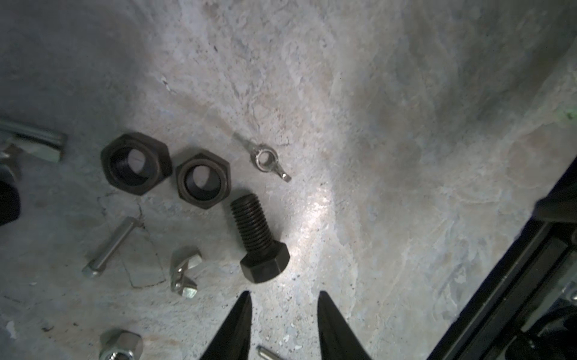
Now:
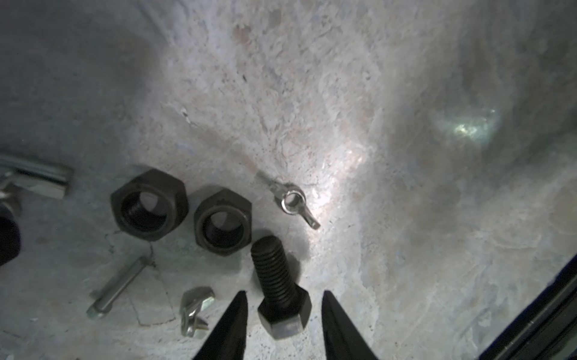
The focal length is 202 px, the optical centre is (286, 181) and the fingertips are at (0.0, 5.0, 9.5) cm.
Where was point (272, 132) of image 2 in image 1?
[243, 97]
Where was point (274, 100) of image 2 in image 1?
[243, 68]
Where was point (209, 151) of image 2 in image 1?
[188, 116]
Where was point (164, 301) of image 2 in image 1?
[154, 263]
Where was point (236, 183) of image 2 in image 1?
[214, 145]
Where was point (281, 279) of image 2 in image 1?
[259, 228]
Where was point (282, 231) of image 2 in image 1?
[260, 190]
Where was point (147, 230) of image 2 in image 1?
[134, 184]
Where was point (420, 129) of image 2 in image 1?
[376, 90]
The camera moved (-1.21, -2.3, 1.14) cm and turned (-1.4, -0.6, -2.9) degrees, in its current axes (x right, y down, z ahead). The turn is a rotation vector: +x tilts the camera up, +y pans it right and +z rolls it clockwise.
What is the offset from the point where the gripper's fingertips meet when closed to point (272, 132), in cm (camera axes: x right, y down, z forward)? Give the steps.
In image 1: (243, 97)
Lens distortion: small, but non-square pixels can throw off triangulation
Depth by eye ≈ 8.9 cm
Right of the camera ≈ -0.6 cm
Down from the camera ≈ -2.0 cm
Offset = (right, down, depth) − fingertips = (-0.6, -2.0, 8.9) − (0.0, 5.0, 9.5) = (-0.6, -7.0, -0.6) cm
If I closed now, would that point be between the fingertips? no
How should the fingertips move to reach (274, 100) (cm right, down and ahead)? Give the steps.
In image 1: (243, 68)
Lens distortion: small
Without the rotation = (243, 68) rotated by (1.4, 0.6, 2.9) degrees = (251, 60)
Parallax in y = 60 − 100 = -40 px
Pixels from centre = 60 − 181 = -121 px
Depth = (focal length × move down − pixels from centre × move ahead) ÷ parallax = (202 × (-2.3) − (-121) × 1.14) ÷ (-40) = (-464.6 − (-137.94)) ÷ (-40) = -326.66 ÷ (-40) = 8.2 cm
Right of the camera ≈ -0.5 cm
Down from the camera ≈ -3.1 cm
Offset = (right, down, depth) − fingertips = (-0.5, -3.1, 8.2) − (0.0, 5.0, 9.5) = (-0.5, -8.1, -1.3) cm
If I closed now, would that point be between the fingertips? no
